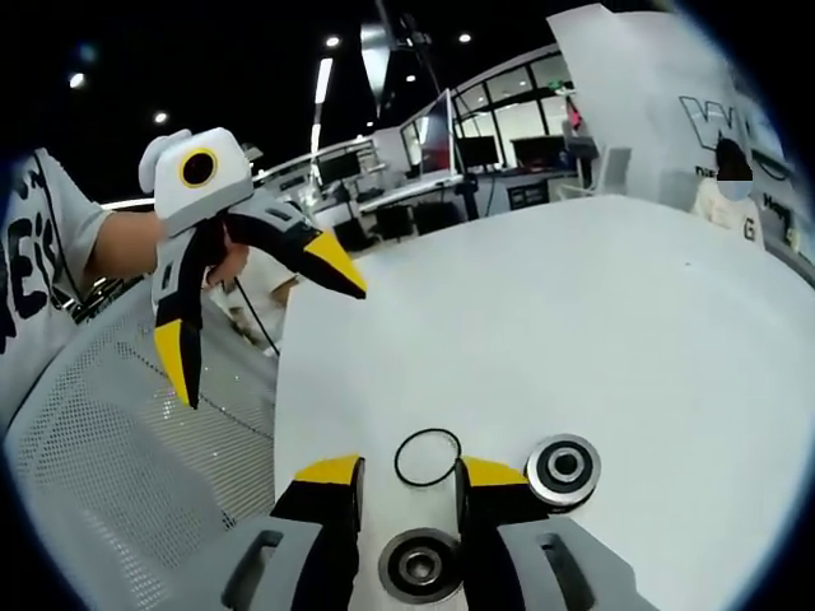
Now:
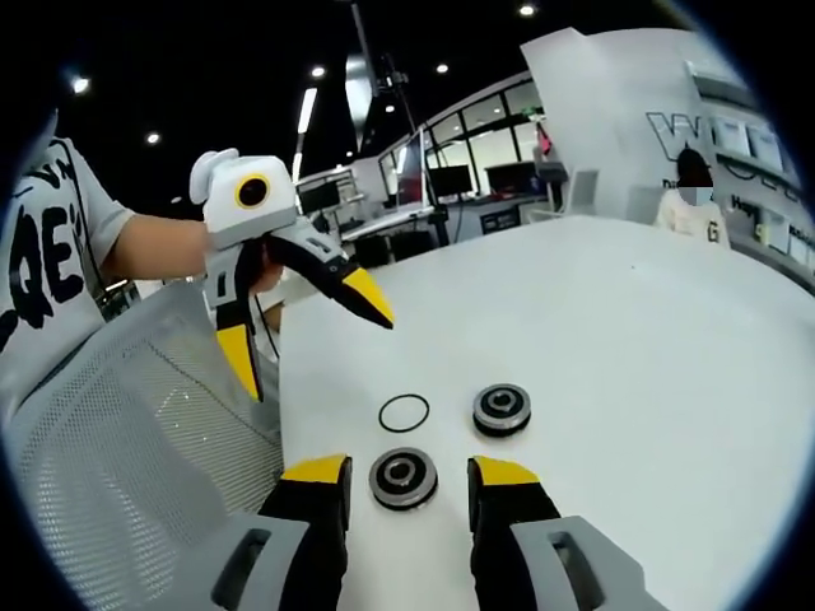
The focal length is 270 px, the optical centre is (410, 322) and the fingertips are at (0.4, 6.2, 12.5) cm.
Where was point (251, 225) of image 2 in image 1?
[202, 205]
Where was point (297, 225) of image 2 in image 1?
[254, 198]
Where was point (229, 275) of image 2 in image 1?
[176, 264]
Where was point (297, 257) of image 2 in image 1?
[258, 232]
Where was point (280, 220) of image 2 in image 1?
[234, 195]
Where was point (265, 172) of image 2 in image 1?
[210, 145]
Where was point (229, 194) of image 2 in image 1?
[173, 173]
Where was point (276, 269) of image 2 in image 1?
[241, 250]
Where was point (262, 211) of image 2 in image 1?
[212, 188]
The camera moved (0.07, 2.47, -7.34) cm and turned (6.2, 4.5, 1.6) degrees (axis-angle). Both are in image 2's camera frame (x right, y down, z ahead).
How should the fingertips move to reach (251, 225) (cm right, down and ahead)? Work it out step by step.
In image 1: (202, 205)
Lens distortion: too large to triangulate
Estimated depth ≈ 17.1 cm
Right of the camera ≈ -12.1 cm
Down from the camera ≈ -7.4 cm
Offset = (right, down, depth) - fingertips = (-12.1, -7.4, 17.1) - (0.4, 6.2, 12.5) = (-12.5, -13.6, 4.6) cm
Between the fingers? no
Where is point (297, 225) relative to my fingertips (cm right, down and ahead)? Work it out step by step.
In image 1: (254, 198)
Lens distortion: too large to triangulate
Estimated depth ≈ 20.3 cm
Right of the camera ≈ -9.5 cm
Down from the camera ≈ -8.2 cm
Offset = (right, down, depth) - fingertips = (-9.5, -8.2, 20.3) - (0.4, 6.2, 12.5) = (-9.9, -14.4, 7.8) cm
Between the fingers? no
